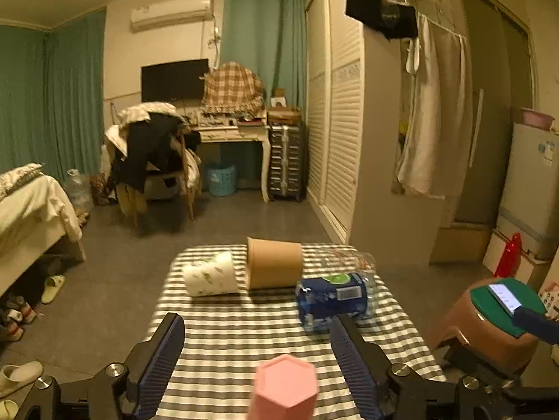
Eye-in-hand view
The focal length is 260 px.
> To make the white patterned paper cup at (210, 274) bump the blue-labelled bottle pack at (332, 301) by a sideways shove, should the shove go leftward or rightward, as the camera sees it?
Rightward
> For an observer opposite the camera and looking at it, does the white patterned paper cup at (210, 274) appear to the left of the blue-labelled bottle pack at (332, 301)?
No
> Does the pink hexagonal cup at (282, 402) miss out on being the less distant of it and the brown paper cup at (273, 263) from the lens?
No
